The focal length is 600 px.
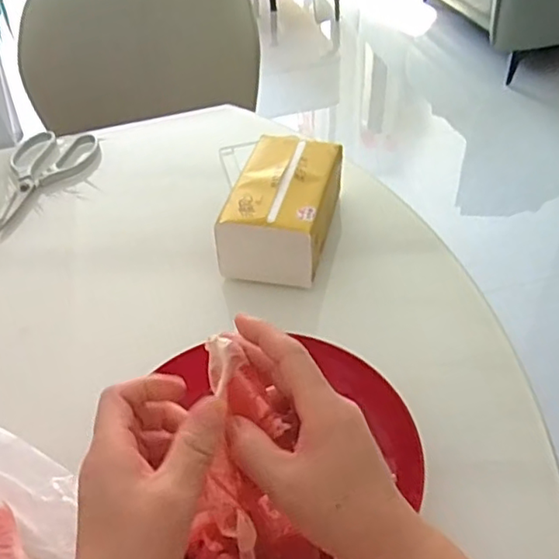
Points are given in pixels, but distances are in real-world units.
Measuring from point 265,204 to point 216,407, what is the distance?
25.5 cm

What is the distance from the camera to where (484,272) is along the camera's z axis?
8.229ft

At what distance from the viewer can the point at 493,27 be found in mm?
1984

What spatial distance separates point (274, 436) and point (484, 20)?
2074 mm

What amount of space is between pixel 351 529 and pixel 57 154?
59.4 centimetres

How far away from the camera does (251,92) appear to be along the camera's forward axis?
118.7 cm

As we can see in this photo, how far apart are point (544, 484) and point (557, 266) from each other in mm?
2038

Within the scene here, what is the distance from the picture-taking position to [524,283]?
237.7 centimetres

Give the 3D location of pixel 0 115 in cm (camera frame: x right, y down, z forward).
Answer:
(-90.3, -52.9, 189.5)

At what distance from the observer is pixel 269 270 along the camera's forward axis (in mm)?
531

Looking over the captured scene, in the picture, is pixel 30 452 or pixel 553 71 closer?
pixel 30 452

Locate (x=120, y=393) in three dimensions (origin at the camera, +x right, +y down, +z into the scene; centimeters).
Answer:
(-8.6, 6.2, 31.6)

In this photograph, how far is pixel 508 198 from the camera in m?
2.28

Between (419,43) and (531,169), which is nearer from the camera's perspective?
(531,169)

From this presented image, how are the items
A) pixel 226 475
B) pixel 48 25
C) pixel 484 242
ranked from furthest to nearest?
1. pixel 484 242
2. pixel 48 25
3. pixel 226 475

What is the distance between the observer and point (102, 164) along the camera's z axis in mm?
701

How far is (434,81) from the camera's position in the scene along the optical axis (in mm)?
2494

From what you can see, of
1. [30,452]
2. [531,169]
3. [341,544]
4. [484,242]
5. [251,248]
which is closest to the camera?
[341,544]

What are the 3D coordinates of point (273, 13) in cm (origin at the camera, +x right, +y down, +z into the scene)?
(-3.0, -115.4, 263.0)

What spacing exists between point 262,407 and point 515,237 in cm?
221.9

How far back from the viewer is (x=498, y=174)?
227.0 centimetres

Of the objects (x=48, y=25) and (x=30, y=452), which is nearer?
(x=30, y=452)

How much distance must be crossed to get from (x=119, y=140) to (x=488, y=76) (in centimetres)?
175.5
